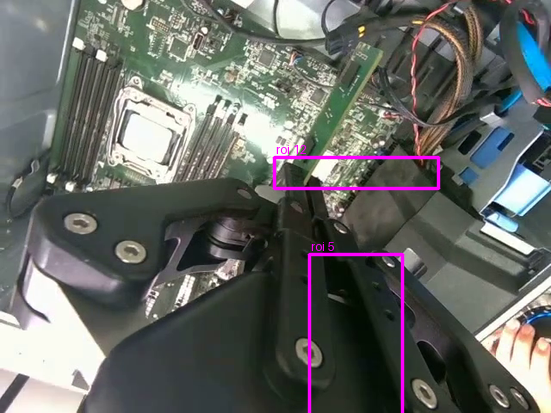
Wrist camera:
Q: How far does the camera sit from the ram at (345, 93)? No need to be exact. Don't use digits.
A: fifteen centimetres
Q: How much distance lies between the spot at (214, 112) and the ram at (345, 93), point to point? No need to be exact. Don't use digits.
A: twenty-one centimetres
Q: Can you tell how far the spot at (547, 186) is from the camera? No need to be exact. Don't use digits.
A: twenty-one centimetres
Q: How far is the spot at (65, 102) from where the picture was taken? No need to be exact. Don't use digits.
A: thirty-three centimetres
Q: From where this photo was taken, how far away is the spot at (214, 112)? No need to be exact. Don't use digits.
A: thirty-three centimetres
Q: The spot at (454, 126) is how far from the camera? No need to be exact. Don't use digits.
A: twenty-seven centimetres
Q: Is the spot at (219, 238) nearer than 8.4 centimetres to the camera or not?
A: no
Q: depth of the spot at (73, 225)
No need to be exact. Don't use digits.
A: seven centimetres
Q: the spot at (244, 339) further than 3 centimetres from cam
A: yes
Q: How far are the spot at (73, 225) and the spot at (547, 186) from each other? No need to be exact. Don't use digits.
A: twenty-five centimetres
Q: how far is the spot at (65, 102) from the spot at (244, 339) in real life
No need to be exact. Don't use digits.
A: thirty-six centimetres
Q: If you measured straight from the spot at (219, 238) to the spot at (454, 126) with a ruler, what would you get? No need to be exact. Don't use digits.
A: twenty-four centimetres
